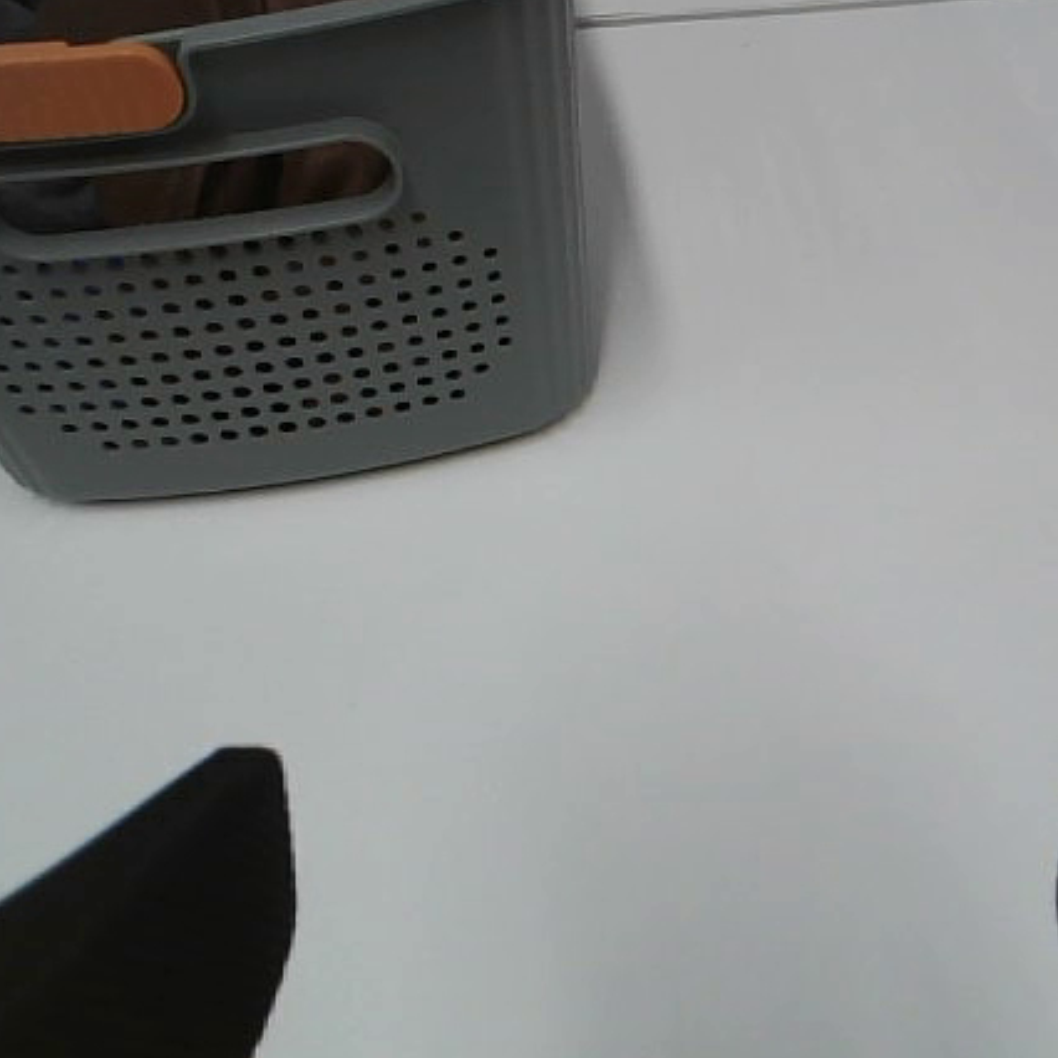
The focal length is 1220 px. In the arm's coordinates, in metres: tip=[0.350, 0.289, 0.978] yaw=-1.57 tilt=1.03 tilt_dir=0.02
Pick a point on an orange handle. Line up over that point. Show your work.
Orange handle: pixel (36, 93)
Going straight down, the gripper lands: below the picture
Gap right in the picture ≈ -0.168 m
Gap up in the picture ≈ 0.237 m
Picture right, in the arm's axes = (cos(yaw), sin(yaw)) = (cos(-1.57), sin(-1.57)) = (0.001, -1.000)
Picture up, in the arm's axes = (-sin(yaw), cos(yaw)) = (1.000, 0.001)
Move = gap right × picture right + gap up × picture up = -0.168 × (0.001, -1.000) + 0.237 × (1.000, 0.001) = (0.237, 0.168) m
Goal = tip + move = (0.350, 0.289) + (0.237, 0.168) = (0.587, 0.457) m
Length of the move = √(0.237² + 0.168²) = 0.291 m
Already lined up (within 0.02 m)? 0.291 ≥ 0.02, so no
